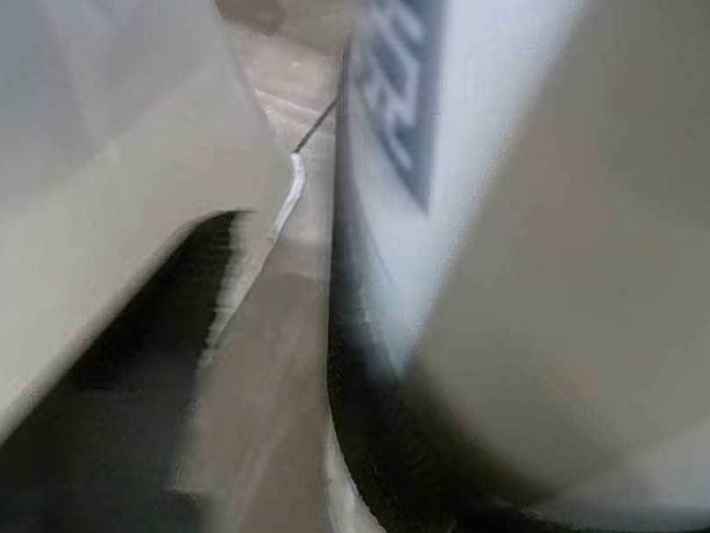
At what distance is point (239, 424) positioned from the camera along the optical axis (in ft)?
0.755

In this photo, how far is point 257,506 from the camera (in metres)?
0.216

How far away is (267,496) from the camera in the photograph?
21.8cm

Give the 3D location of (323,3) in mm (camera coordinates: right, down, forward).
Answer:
(-22, -181, 385)

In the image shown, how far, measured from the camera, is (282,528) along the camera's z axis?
21.4cm

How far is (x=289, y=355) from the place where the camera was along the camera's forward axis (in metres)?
0.252

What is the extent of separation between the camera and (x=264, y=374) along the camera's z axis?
0.797ft

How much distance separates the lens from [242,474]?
22.1 centimetres

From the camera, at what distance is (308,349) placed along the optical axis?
25.5 centimetres

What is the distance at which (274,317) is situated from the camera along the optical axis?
26.0 cm

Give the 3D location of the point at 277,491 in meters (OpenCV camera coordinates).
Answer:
(-0.030, 0.087, 0.219)
